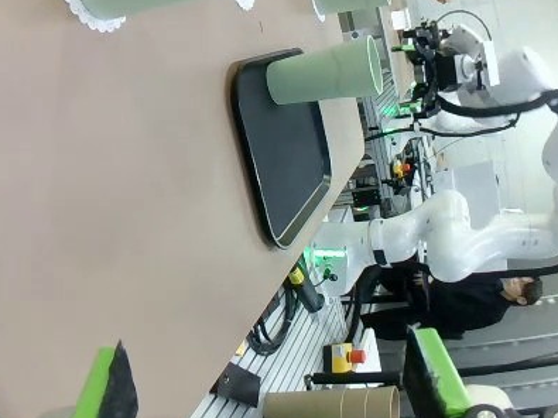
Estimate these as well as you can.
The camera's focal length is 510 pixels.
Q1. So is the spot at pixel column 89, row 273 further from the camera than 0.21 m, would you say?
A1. yes

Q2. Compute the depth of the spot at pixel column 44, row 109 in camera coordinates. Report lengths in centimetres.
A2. 33.9 cm

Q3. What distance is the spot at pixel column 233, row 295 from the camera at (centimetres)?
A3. 58.1 cm

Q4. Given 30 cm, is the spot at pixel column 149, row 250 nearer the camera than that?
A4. no

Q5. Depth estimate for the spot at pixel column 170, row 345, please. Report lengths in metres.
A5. 0.458 m

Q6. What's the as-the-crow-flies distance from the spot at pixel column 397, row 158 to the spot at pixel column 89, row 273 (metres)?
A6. 2.683 m

